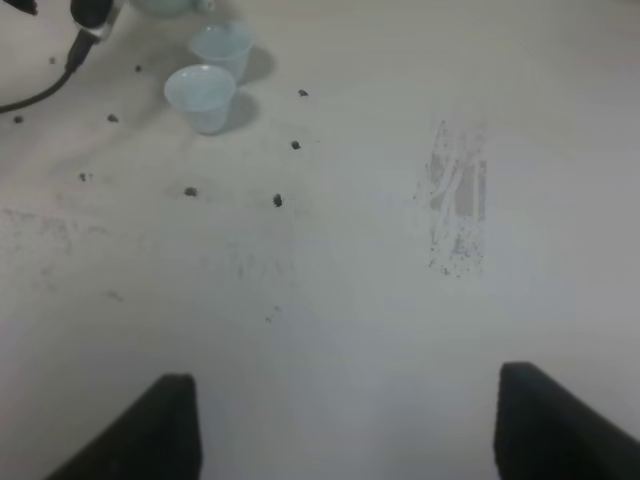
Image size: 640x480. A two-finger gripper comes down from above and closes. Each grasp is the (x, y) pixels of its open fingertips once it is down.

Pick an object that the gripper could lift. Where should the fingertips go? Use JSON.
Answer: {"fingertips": [[159, 117], [249, 103]]}

